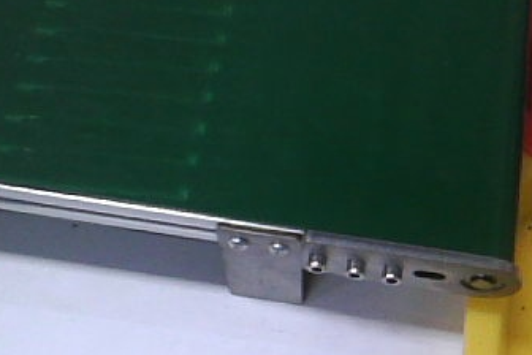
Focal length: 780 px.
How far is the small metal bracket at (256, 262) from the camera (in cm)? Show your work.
Real span: about 3.3 cm
Endpoints: (223, 259), (303, 268)
Span in pixels = sqrt((303 - 223)^2 + (268 - 259)^2) = 81 px
Depth = focal length * real span / span in pixels = 780 * 3.3 / 81 = 31.8 cm
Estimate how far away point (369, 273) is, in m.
0.29
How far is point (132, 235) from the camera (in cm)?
36.6
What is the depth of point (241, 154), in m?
0.30
